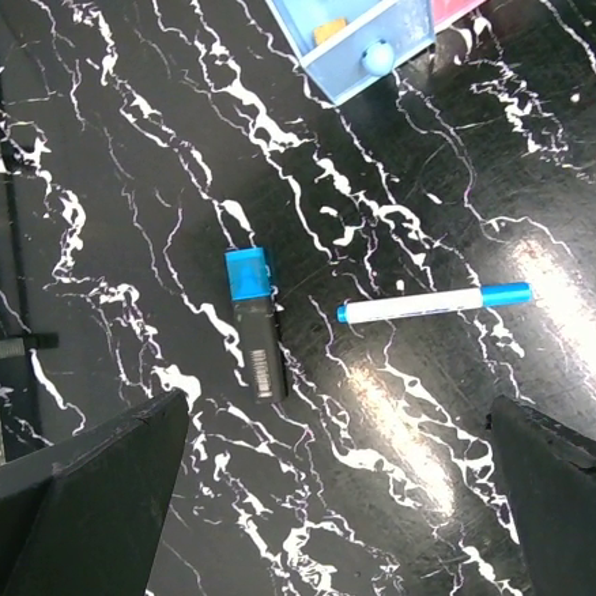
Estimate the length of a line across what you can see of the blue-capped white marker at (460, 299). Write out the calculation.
Physical size ≈ 12.4 cm
Edges: (338, 314), (531, 291)
Size in pixels = √((531 - 338)² + (314 - 291)²) = 194 px
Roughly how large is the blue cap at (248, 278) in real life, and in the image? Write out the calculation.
Physical size ≈ 3.3 cm
Edges: (244, 249), (252, 299)
Size in pixels = √((252 - 244)² + (299 - 249)²) = 51 px
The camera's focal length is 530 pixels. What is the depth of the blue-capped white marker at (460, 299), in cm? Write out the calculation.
Distance = focal length × physical size / size in pixels = 530 × 12.4 / 194 = 33.9 cm
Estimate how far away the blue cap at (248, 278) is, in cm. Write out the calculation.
Distance = focal length × physical size / size in pixels = 530 × 3.3 / 51 = 34.3 cm
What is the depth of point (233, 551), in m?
0.393
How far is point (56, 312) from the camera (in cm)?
39.6
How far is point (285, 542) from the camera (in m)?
0.385
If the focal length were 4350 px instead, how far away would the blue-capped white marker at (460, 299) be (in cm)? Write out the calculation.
Distance = focal length × physical size / size in pixels = 4350 × 12.4 / 194 = 278.0 cm
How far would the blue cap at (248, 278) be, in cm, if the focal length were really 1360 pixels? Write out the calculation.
Distance = focal length × physical size / size in pixels = 1360 × 3.3 / 51 = 88.0 cm
